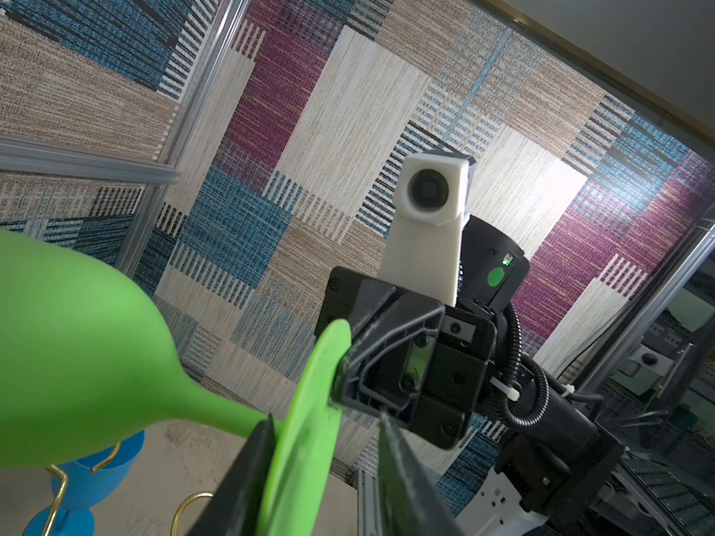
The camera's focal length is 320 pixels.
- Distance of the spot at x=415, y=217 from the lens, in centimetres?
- The depth is 19 cm.
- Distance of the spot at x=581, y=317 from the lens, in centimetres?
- It's roughly 74 cm from the lens.
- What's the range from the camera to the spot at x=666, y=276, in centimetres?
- Depth: 70 cm.
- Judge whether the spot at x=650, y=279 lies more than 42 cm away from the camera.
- yep
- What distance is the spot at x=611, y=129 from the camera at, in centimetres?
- Maybe 65 cm.
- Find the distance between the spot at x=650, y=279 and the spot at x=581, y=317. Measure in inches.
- Around 6 in, point to point.
